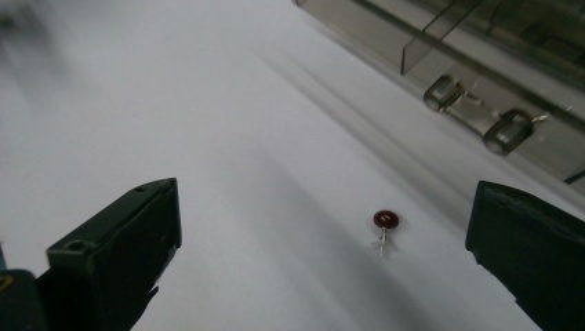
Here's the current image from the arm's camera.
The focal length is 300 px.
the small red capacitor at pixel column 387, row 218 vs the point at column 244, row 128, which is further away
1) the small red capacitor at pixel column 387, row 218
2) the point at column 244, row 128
2
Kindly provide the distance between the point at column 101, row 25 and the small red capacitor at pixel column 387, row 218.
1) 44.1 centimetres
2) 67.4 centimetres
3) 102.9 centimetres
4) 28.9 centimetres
4
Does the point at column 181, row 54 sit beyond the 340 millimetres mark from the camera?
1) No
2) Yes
1
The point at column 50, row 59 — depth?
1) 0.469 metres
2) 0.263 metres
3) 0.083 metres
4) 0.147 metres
2
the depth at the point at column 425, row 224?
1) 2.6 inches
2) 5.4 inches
2
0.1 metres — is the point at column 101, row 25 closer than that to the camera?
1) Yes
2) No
2
